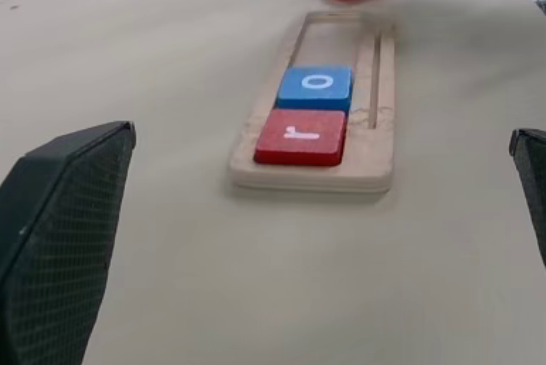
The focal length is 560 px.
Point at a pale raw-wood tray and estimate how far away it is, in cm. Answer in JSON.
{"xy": [351, 39], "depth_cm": 29.8}
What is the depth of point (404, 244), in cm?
16.8
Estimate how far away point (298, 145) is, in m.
0.201
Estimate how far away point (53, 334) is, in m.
0.067
